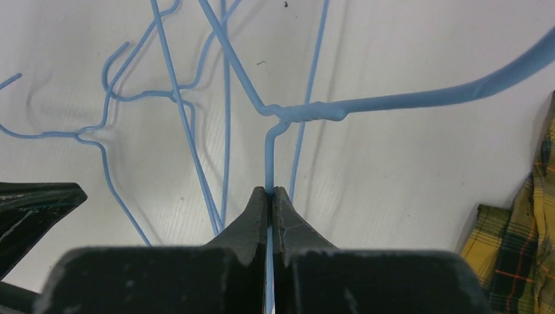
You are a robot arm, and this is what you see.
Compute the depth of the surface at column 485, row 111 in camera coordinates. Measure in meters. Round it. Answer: 0.29 m
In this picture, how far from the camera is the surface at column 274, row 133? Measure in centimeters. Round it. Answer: 30 cm
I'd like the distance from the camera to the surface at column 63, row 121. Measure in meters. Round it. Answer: 0.31 m
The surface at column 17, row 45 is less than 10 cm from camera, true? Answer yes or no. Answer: No
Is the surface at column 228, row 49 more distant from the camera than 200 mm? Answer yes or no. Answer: Yes
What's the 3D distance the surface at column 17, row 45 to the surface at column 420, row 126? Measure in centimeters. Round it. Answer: 42 cm
